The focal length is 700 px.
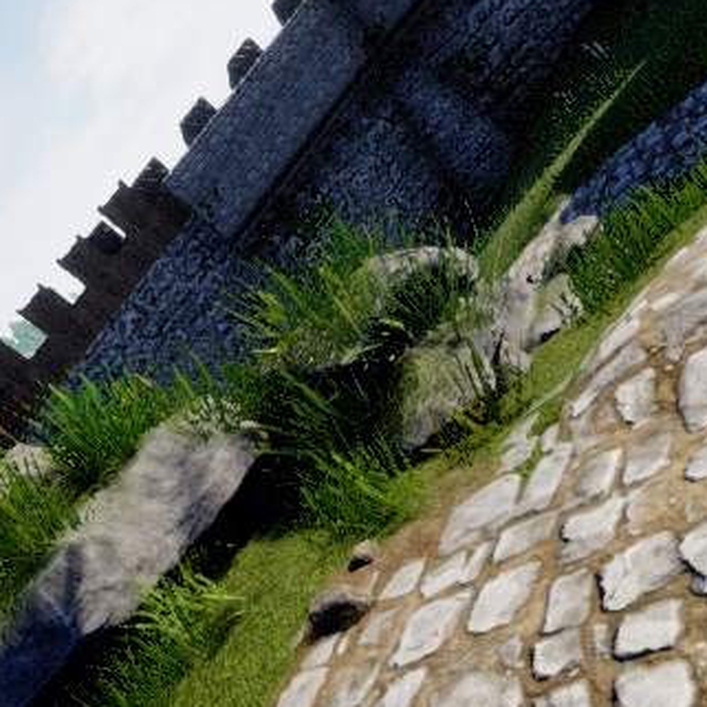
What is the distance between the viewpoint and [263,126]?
76.2 feet

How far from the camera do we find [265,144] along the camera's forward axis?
2325 cm

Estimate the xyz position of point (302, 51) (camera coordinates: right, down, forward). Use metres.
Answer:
(-1.73, -9.14, 23.80)

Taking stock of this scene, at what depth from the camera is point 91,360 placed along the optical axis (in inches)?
842

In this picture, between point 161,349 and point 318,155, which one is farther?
point 318,155

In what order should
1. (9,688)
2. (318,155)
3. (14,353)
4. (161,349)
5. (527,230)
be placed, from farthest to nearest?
1. (318,155)
2. (161,349)
3. (14,353)
4. (527,230)
5. (9,688)

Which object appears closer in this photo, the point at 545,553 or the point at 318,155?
the point at 545,553

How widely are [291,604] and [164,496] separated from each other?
4.98 feet

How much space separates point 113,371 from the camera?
70.9ft

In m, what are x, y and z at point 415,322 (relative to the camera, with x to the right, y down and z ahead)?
(0.44, -0.19, 5.43)

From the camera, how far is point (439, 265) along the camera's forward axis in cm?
502

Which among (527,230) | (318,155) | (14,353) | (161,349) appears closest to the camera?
(527,230)

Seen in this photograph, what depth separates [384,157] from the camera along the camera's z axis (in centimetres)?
2535

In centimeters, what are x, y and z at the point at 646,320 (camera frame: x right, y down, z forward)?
(128, -11, 330)

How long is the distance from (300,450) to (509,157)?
2187 cm

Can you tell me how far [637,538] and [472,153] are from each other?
942 inches

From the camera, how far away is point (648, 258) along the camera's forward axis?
18.4 ft

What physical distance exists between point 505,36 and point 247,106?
851cm

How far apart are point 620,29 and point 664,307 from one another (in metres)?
20.6

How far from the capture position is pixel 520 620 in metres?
2.19

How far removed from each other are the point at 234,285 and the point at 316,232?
10.9 ft

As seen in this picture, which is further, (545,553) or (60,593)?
(60,593)

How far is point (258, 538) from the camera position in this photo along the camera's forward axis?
4777 mm
